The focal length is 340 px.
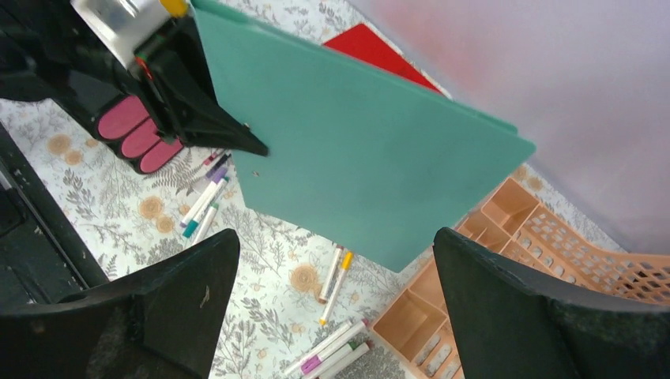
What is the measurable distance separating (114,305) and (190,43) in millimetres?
258

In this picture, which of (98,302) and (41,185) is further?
(41,185)

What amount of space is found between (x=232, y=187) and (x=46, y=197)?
315mm

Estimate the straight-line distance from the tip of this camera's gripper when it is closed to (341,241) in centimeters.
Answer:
31.2

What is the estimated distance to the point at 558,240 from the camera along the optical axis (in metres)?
0.57

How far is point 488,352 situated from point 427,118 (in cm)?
16.3

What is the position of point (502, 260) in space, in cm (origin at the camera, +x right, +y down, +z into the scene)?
(4.9, 2.0, 10.2)

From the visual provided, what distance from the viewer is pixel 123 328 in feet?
0.23

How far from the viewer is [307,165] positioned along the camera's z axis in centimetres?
33.3

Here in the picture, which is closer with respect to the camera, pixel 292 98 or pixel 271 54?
pixel 271 54

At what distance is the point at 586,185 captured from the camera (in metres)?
0.61

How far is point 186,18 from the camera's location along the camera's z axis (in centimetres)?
27.0

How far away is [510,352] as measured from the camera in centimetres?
8.4

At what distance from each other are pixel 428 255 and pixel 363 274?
0.12 meters

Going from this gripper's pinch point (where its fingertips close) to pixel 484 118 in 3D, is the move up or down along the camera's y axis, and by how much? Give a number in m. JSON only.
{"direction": "up", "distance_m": 0.065}

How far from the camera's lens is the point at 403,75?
0.70 metres

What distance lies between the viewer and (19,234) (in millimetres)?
552

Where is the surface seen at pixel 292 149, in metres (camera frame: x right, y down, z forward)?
(-0.043, -0.041, 0.320)

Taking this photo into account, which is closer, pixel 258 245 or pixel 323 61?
pixel 323 61

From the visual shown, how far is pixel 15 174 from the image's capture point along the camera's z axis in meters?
0.59

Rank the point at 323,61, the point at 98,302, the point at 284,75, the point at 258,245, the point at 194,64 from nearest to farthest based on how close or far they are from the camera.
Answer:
the point at 98,302 < the point at 323,61 < the point at 284,75 < the point at 194,64 < the point at 258,245

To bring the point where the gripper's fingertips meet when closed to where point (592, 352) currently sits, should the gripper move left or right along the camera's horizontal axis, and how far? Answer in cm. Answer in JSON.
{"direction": "right", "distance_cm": 4.4}

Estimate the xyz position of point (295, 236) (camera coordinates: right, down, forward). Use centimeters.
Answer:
(-7.4, 7.4, 58.6)

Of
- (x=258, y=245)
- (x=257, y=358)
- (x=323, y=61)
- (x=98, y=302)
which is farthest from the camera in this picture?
(x=258, y=245)

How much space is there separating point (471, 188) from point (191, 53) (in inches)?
9.79

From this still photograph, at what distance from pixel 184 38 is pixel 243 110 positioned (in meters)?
0.07

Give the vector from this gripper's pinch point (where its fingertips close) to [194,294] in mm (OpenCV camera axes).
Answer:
(-43, 12, -46)
